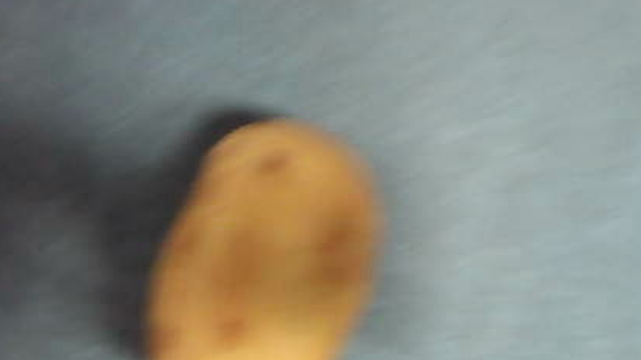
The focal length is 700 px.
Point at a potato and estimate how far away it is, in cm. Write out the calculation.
Position in the image: (263, 274)
Endpoints: (167, 235), (355, 326)
Size in pixels = √((355 - 167)² + (326 - 235)²) = 209 px
True size ≈ 6.0 cm
Distance from the camera = focal length · true size / size in pixels = 700 · 6.0 / 209 = 20.1 cm
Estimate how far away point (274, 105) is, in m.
0.240
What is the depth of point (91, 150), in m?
0.230
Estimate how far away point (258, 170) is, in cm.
19.5
